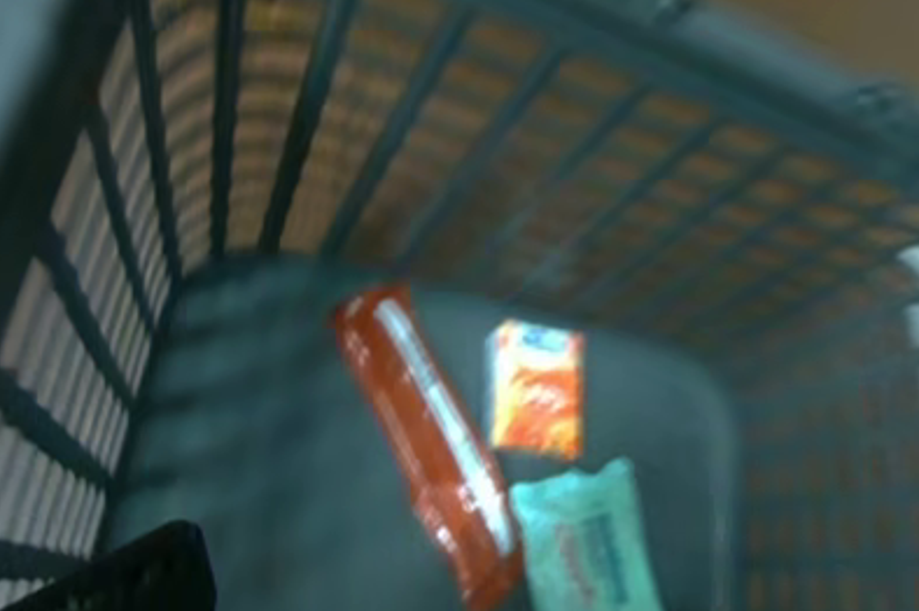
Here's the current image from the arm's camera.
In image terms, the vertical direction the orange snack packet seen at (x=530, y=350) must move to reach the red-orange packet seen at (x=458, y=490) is down.
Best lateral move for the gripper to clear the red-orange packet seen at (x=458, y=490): right.
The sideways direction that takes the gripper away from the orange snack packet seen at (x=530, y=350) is right.
